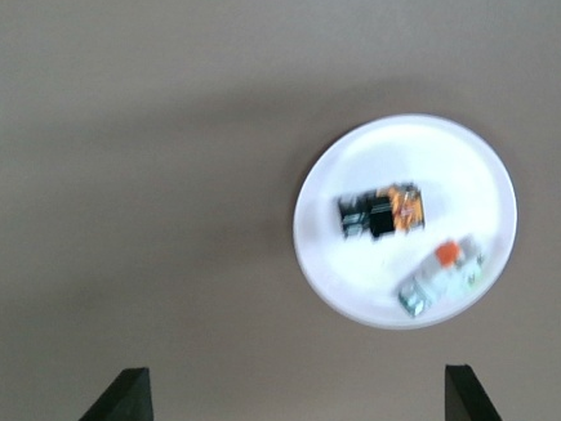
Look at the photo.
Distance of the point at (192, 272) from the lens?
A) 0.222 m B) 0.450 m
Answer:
B
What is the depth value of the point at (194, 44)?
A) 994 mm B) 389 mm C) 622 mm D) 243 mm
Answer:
B
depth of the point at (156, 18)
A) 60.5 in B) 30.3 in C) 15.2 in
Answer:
C
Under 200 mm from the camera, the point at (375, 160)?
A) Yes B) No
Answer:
B
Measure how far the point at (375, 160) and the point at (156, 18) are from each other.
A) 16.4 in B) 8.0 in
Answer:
B
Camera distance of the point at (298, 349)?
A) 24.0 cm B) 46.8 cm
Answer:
B
